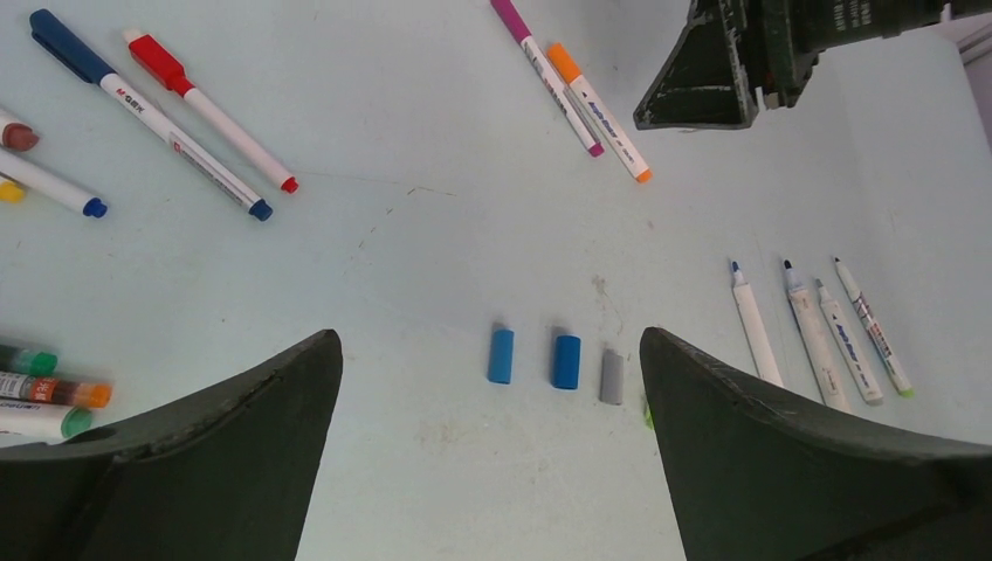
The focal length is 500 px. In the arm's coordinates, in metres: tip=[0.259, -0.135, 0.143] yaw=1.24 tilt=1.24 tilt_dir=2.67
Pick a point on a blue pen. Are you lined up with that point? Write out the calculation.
Blue pen: pixel (49, 32)
Where the gripper would land, going straight down: (393, 389)
Error right in the image: about -0.181 m
Error up in the image: about 0.160 m
Image right, in the arm's axes = (cos(yaw), sin(yaw)) = (cos(1.24), sin(1.24)) = (0.325, 0.946)
Image up, in the arm's axes = (-sin(yaw), cos(yaw)) = (-0.946, 0.325)
Move = error right * image right + error up * image up = -0.181 * (0.325, 0.946) + 0.160 * (-0.946, 0.325) = (-0.210, -0.119) m
Target = tip + move = (0.259, -0.135) + (-0.210, -0.119) = (0.049, -0.254) m
Length of the move = sqrt((-0.210)^2 + (-0.119)^2) = 0.241 m
Lined up (within 0.02 m)? 0.241 >= 0.02, so no
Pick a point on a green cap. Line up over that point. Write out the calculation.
Green cap: pixel (77, 420)
Where the gripper would land, going straight down: (393, 389)
Error right in the image: about -0.133 m
Error up in the image: about -0.019 m
Image right, in the arm's axes = (cos(yaw), sin(yaw)) = (cos(1.24), sin(1.24)) = (0.325, 0.946)
Image up, in the arm's axes = (-sin(yaw), cos(yaw)) = (-0.946, 0.325)
Move = error right * image right + error up * image up = -0.133 * (0.325, 0.946) + (-0.019) * (-0.946, 0.325) = (-0.025, -0.132) m
Target = tip + move = (0.259, -0.135) + (-0.025, -0.132) = (0.234, -0.267) m
Length of the move = sqrt((-0.025)^2 + (-0.132)^2) = 0.134 m
Lined up already (within 0.02 m)? 0.134 >= 0.02, so no
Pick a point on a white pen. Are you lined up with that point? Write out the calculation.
White pen: pixel (894, 367)
Where the gripper would land, going straight down: (393, 389)
Error right in the image: about 0.426 m
Error up in the image: about 0.036 m
Image right, in the arm's axes = (cos(yaw), sin(yaw)) = (cos(1.24), sin(1.24)) = (0.325, 0.946)
Image up, in the arm's axes = (-sin(yaw), cos(yaw)) = (-0.946, 0.325)
Move = error right * image right + error up * image up = 0.426 * (0.325, 0.946) + 0.036 * (-0.946, 0.325) = (0.104, 0.415) m
Target = tip + move = (0.259, -0.135) + (0.104, 0.415) = (0.363, 0.280) m
Length of the move = sqrt(0.104^2 + 0.415^2) = 0.428 m
Lined up (within 0.02 m)? 0.428 >= 0.02, so no
